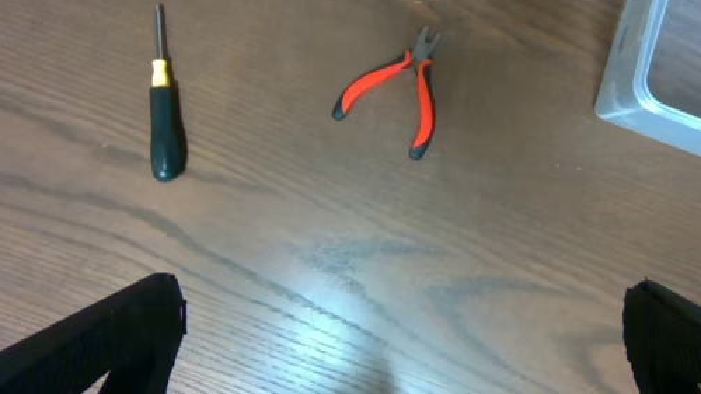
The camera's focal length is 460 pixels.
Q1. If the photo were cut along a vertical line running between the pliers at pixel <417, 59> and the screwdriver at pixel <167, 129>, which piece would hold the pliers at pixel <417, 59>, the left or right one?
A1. right

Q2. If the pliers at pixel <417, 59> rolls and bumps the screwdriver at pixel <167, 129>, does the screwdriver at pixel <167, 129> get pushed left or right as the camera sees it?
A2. left

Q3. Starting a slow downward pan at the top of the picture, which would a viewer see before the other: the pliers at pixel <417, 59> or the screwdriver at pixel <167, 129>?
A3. the pliers

